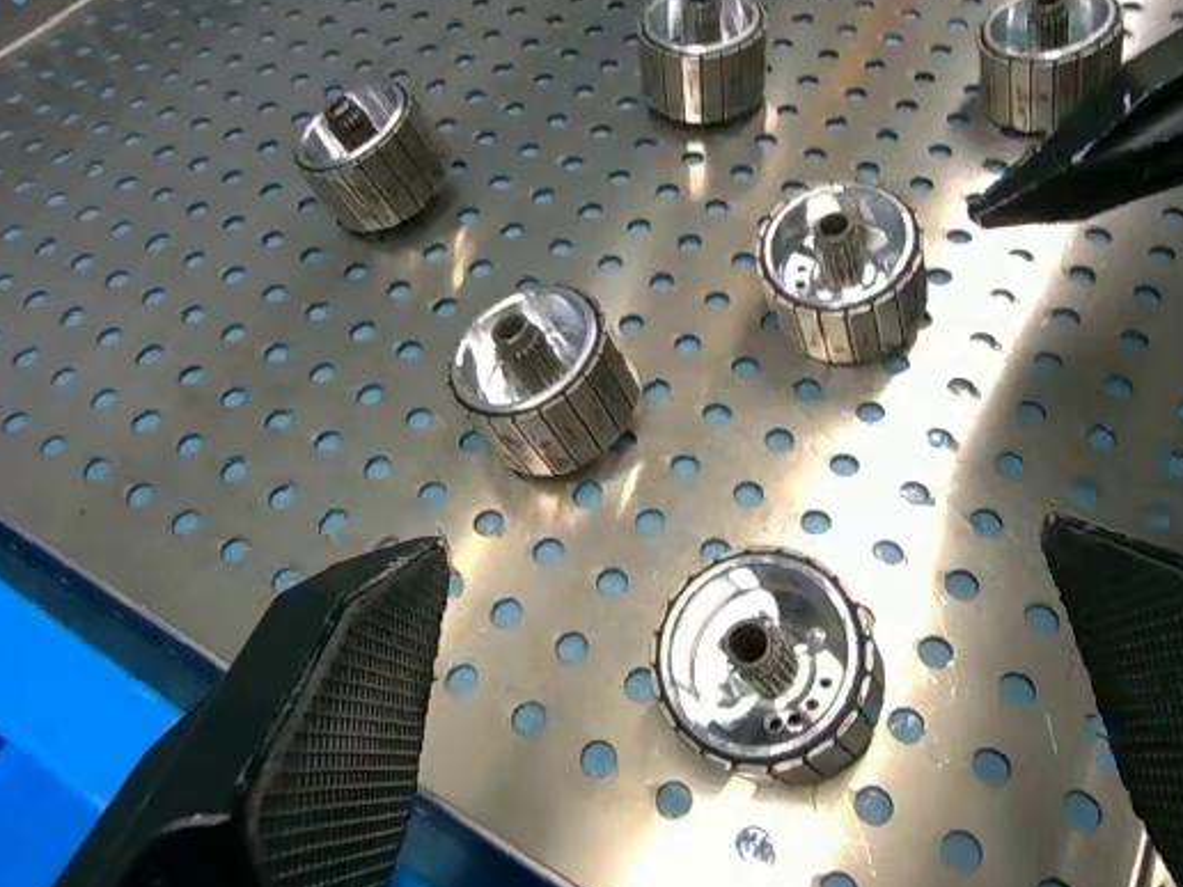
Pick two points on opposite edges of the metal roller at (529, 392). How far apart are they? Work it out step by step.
Actual size ≈ 3.2 cm
Edge pixels: (482, 429), (608, 332)
Size in the image = √((608 − 482)² + (429 − 332)²) = 159 px
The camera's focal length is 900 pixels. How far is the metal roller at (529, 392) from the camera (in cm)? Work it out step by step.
Depth = focal length × actual size ÷ size in the image = 900 × 3.2 ÷ 159 = 18.1 cm
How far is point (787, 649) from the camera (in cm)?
14.3
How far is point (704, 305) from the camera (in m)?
0.223
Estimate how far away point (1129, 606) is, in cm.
8.8
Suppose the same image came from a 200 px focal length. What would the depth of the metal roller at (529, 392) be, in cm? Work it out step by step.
Depth = focal length × actual size ÷ size in the image = 200 × 3.2 ÷ 159 = 4.0 cm
